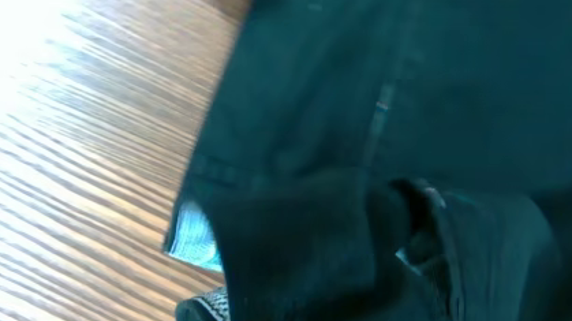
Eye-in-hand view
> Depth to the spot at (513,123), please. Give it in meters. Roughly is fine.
~0.27 meters
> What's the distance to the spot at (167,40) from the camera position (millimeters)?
~233 millimeters
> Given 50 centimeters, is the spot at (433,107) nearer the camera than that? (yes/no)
yes
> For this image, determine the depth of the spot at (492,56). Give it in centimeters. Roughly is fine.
~27 centimeters
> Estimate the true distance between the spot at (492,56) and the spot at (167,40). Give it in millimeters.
~185 millimeters
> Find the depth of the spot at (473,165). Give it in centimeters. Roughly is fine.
~26 centimeters
